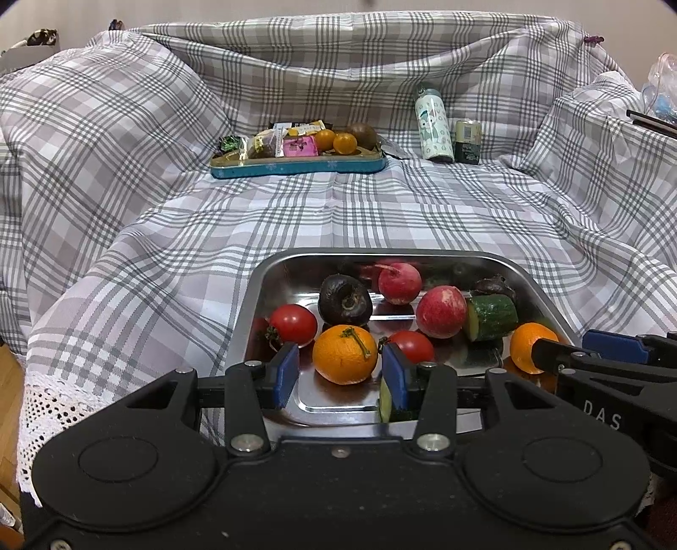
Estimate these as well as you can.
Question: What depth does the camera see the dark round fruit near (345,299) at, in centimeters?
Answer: 23.5

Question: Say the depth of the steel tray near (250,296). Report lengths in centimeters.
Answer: 22.5

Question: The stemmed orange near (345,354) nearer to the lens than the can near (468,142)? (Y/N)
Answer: Y

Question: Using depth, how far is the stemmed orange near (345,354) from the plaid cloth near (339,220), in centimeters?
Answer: 20.0

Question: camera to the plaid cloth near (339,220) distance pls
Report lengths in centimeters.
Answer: 35.4

